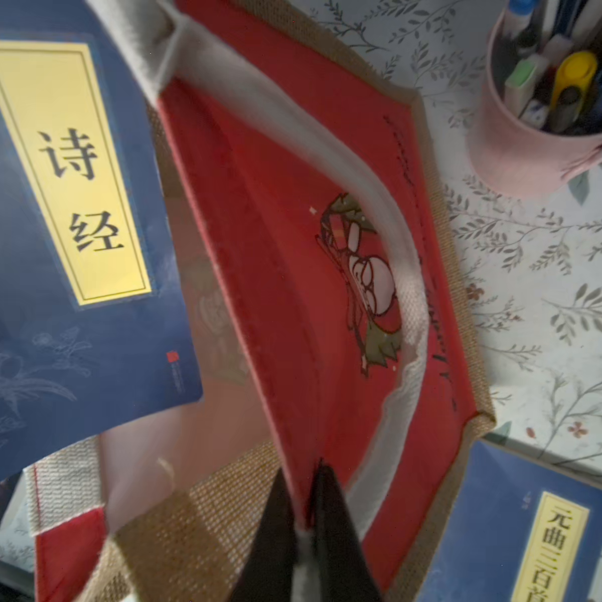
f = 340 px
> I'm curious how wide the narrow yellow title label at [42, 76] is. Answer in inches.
I'd put it at 1.2 inches.
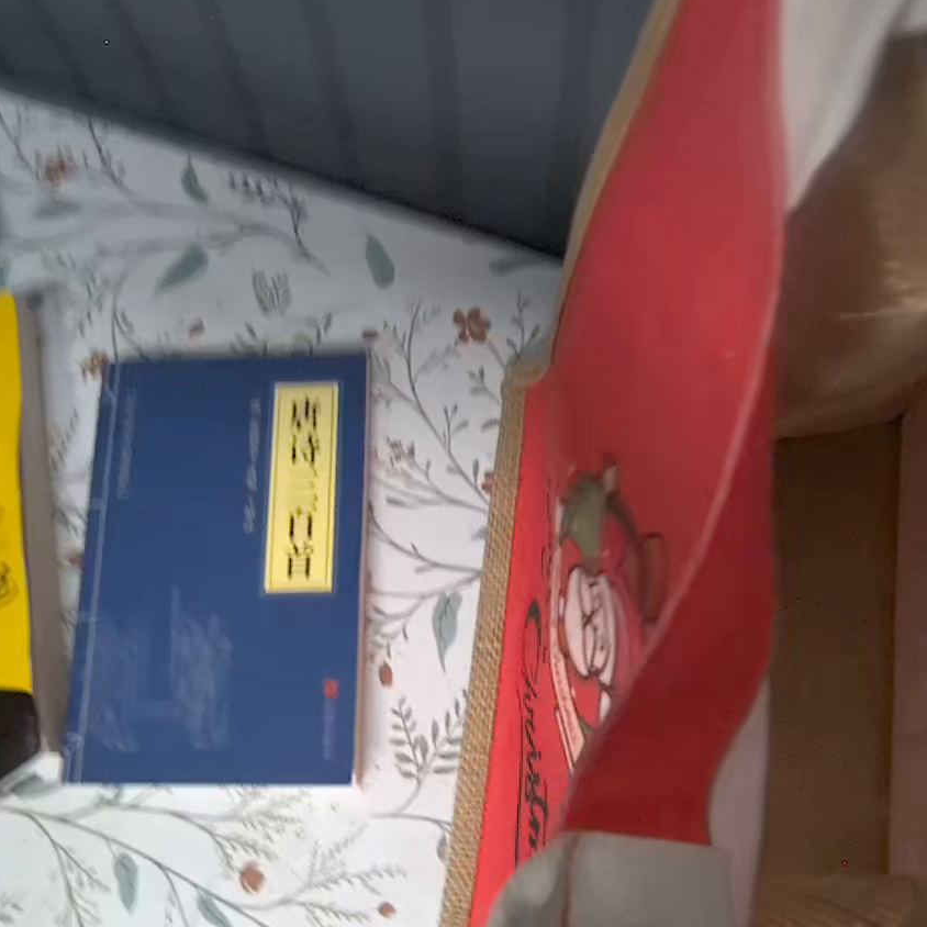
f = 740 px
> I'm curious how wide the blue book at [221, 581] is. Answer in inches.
I'd put it at 5.0 inches.
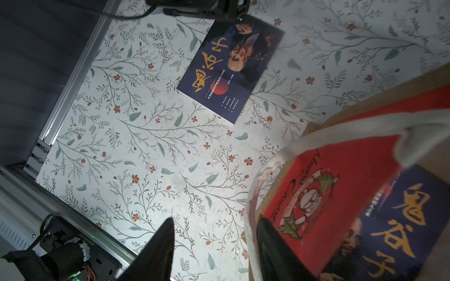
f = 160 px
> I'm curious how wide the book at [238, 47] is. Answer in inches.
I'd put it at 6.2 inches.
